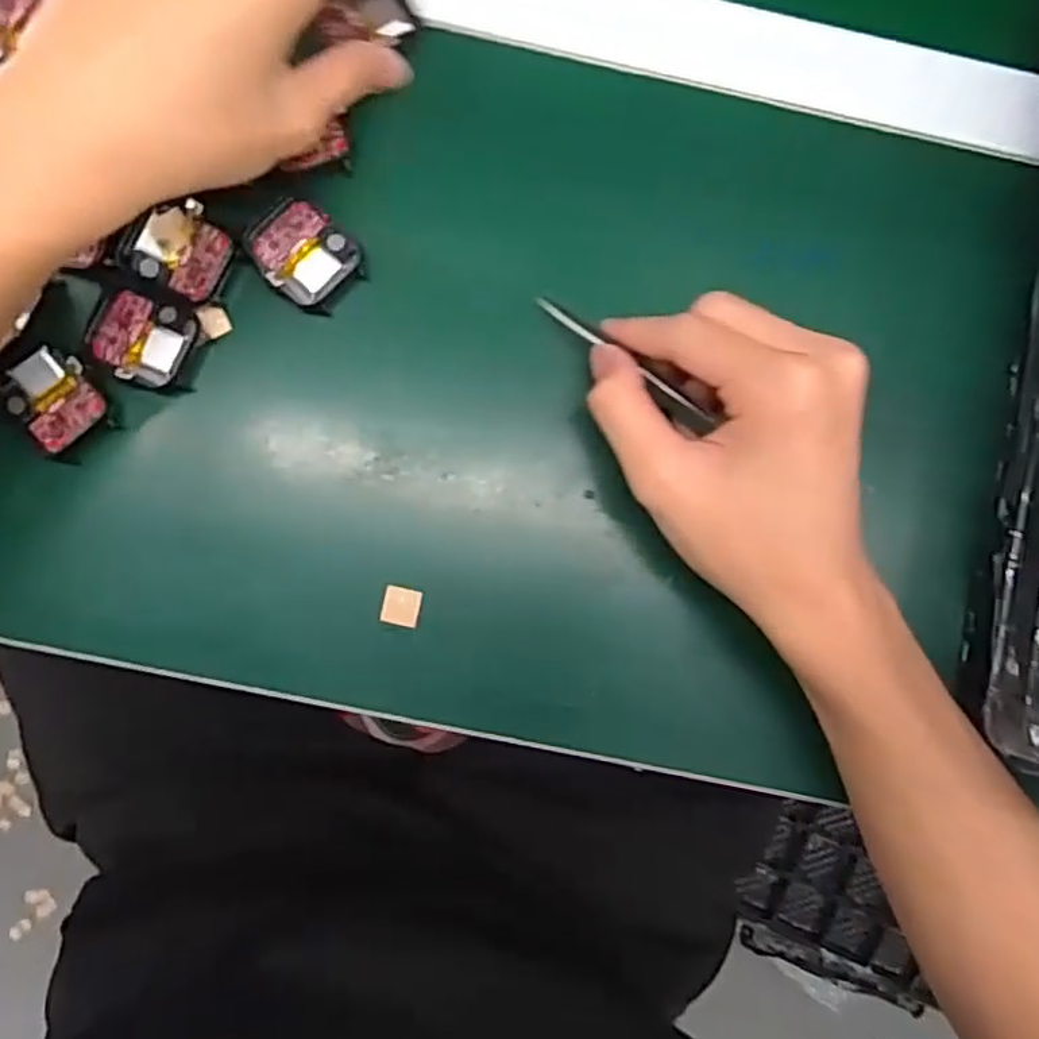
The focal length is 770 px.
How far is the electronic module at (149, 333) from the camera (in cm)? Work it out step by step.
Edge pixels: (90, 324), (189, 356)
Physical size ≈ 4.3 cm
Size in the image = √((189 - 90)² + (356 - 324)²) = 104 px
Distance from the camera = focal length × physical size / size in the image = 770 × 4.3 / 104 = 31.8 cm
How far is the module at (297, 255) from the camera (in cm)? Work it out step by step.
Edge pixels: (266, 215), (336, 292)
Physical size ≈ 4.4 cm
Size in the image = √((336 - 266)² + (292 - 215)²) = 104 px
Distance from the camera = focal length × physical size / size in the image = 770 × 4.4 / 104 = 32.6 cm
